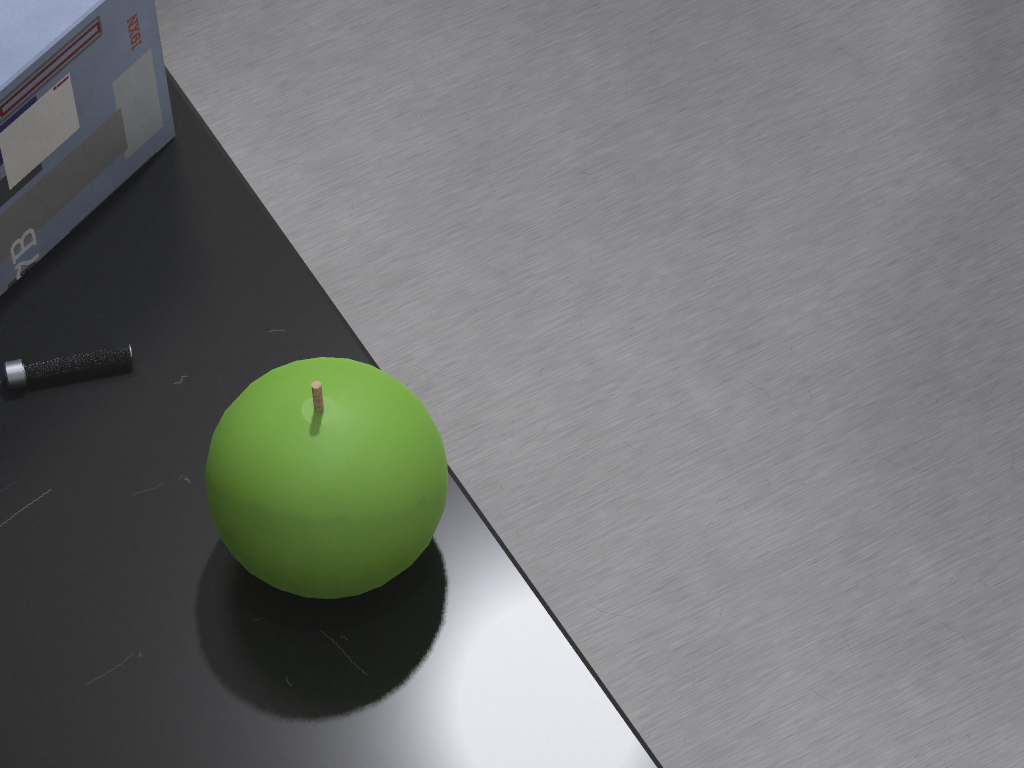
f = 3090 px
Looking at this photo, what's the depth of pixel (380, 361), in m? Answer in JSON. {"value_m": 1.94}
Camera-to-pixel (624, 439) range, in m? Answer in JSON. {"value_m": 1.90}
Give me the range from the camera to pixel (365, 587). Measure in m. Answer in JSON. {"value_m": 0.79}
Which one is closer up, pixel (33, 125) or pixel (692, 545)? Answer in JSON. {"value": "pixel (33, 125)"}
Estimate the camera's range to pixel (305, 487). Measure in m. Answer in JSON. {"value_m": 0.77}
